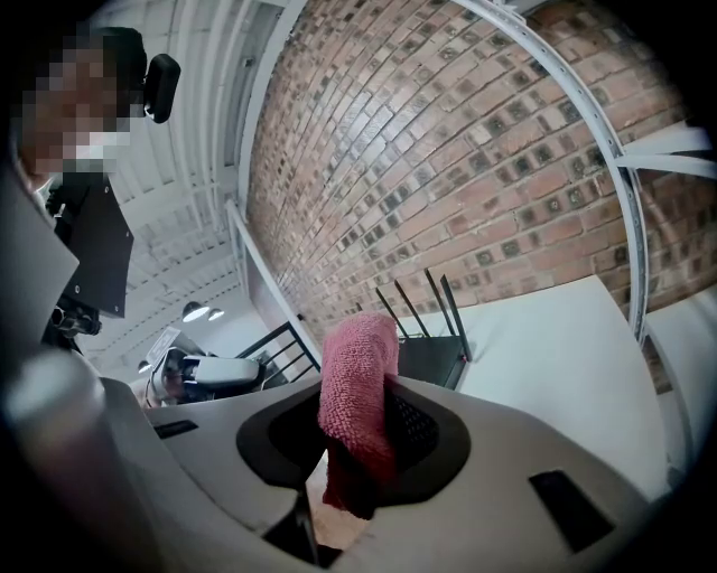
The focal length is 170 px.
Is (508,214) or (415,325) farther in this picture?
(415,325)

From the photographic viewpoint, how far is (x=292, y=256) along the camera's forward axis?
136.2 cm

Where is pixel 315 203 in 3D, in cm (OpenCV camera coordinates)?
(-23.0, -44.5, 85.1)

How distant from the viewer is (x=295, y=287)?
165.4 cm

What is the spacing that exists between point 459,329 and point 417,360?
0.138 m

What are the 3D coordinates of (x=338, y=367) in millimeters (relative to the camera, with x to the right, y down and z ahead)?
(-10, 43, 82)

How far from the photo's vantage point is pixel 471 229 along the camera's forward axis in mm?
429

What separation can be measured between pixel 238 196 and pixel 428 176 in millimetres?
2270

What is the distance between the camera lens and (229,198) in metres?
1.700

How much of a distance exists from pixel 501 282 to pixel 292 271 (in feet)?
4.901

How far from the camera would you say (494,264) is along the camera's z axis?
1.378 ft

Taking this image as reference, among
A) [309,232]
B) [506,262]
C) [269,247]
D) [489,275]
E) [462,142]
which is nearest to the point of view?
[462,142]

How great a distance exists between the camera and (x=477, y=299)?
0.502m

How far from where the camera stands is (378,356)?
90 millimetres

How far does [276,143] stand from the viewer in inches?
32.70

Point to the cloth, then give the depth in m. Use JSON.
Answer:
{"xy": [359, 387], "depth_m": 0.073}

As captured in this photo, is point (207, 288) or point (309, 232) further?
point (207, 288)

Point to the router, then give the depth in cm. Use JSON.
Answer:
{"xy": [435, 359], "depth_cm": 35.0}

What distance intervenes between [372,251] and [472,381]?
1.967 ft
